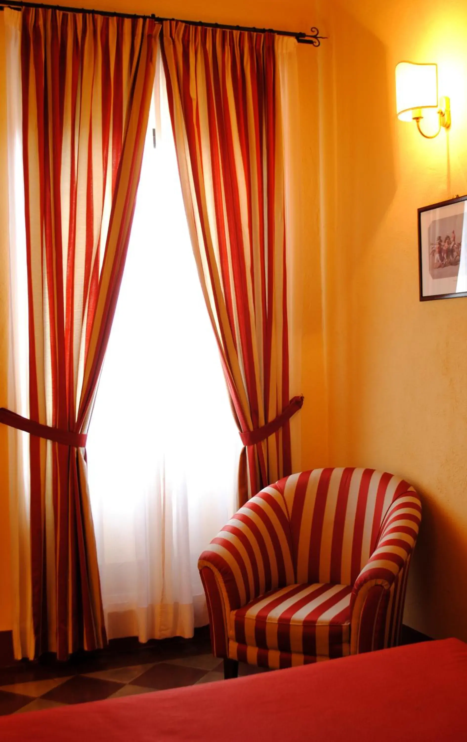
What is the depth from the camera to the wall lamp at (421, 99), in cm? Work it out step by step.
Edges: (423, 63), (423, 138)
Actual span across the line of sight ≈ 28.0 cm
Span in the image = 138 - 63 = 75 px
Focal length ≈ 720 px
Distance from the camera = focal length · actual span / span in the image = 720 · 28.0 / 75 = 268.8 cm
